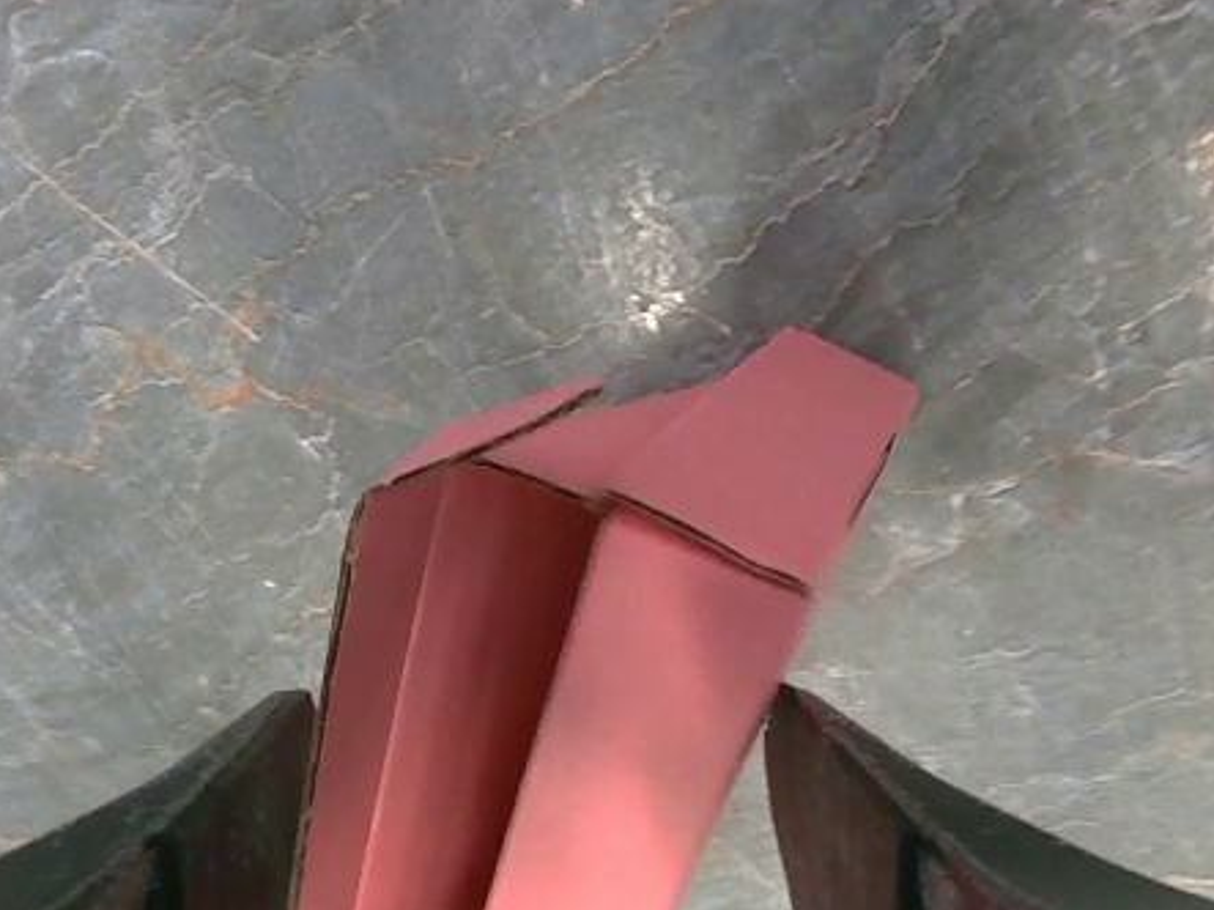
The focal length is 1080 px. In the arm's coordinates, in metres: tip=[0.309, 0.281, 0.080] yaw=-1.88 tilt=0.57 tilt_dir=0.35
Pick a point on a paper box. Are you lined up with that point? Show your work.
Paper box: pixel (533, 634)
Going straight down, the gripper lands at: (667, 542)
Gap right in the picture ~ -0.010 m
Gap up in the picture ~ 0.000 m
Picture right, in the arm's axes = (cos(yaw), sin(yaw)) = (cos(-1.88), sin(-1.88)) = (-0.304, -0.953)
Picture up, in the arm's axes = (-sin(yaw), cos(yaw)) = (0.953, -0.304)
Move = gap right * picture right + gap up * picture up = -0.010 * (-0.304, -0.953) + 0.000 * (0.953, -0.304) = (0.003, 0.010) m
Goal = tip + move = (0.309, 0.281) + (0.003, 0.010) = (0.312, 0.291) m
Distance to move = sqrt(0.003**2 + 0.010**2) = 0.010 m
Lined up (within 0.02 m)? 0.010 < 0.02, so yes
